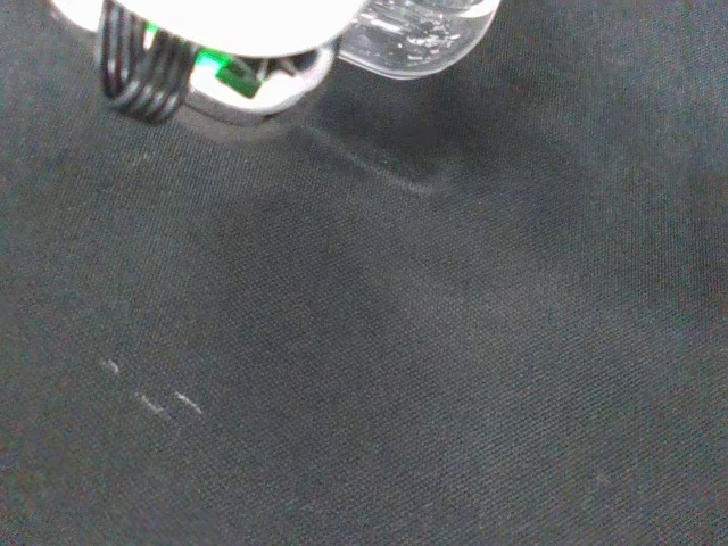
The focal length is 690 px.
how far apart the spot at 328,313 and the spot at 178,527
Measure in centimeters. Approximately 4.5 cm.
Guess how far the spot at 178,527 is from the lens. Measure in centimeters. Approximately 11.5 cm.
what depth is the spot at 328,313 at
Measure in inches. Approximately 5.2 in.
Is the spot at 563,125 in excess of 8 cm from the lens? Yes.
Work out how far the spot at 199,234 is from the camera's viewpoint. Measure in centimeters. Approximately 13.5 cm.
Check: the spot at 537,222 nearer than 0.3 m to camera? Yes.
